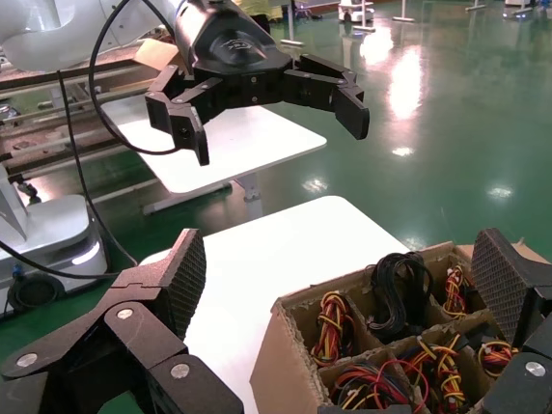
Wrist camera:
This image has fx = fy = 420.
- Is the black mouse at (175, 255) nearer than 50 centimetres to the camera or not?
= No black mouse visible.
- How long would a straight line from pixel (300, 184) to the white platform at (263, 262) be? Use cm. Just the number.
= 160
